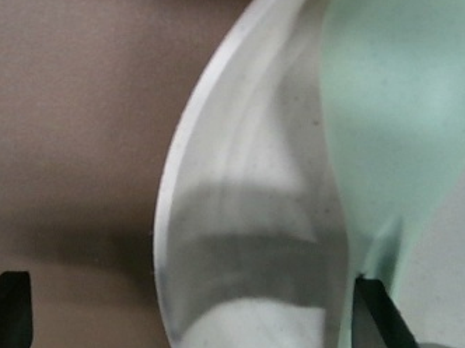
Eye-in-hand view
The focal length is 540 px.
Starting from the middle of the photo, should the arm slide left or right to touch the spoon @ (x=409, y=18)?
right

Someone sees this photo reflected in a mirror. Which half, left or right, should they look at to find the spoon @ (x=409, y=18)?
left

